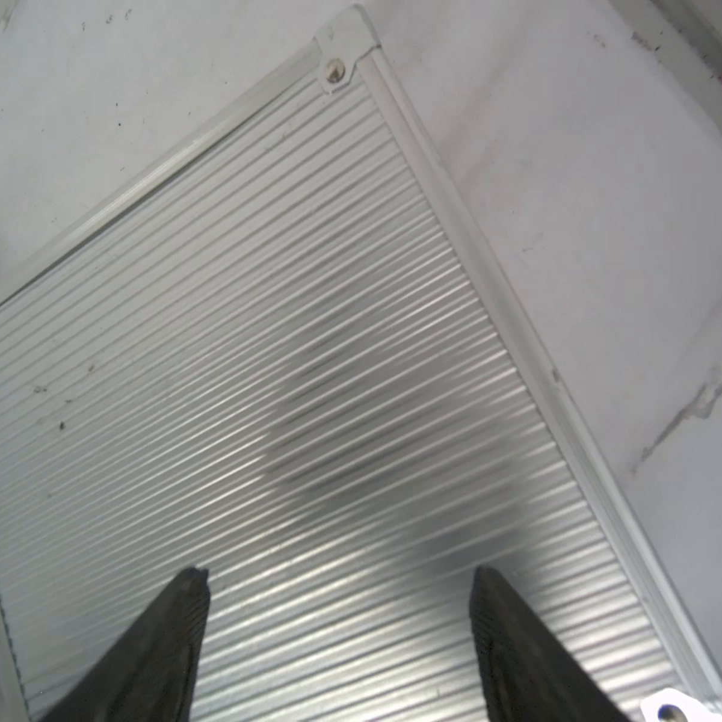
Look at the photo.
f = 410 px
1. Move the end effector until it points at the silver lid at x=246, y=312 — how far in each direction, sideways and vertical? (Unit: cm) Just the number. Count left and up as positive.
3.3, 4.1
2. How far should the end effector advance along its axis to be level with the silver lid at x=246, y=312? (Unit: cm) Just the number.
6.3
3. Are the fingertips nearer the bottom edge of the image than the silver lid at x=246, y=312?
yes
